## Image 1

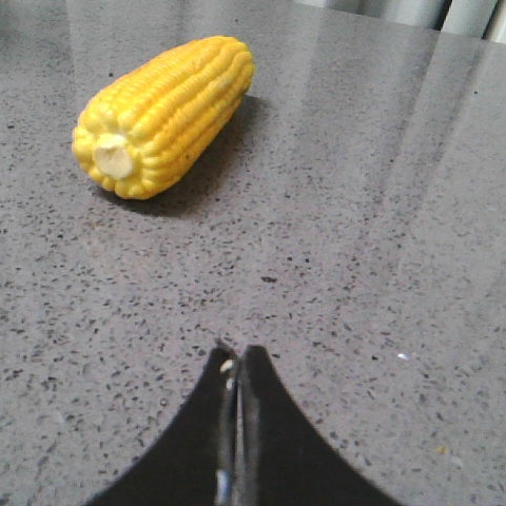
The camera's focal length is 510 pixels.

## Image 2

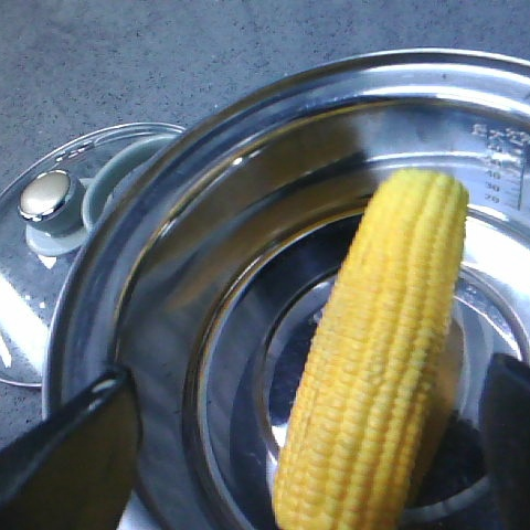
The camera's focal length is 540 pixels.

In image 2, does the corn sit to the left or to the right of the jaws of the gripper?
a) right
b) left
a)
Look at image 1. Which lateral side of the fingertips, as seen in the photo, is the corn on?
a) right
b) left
b)
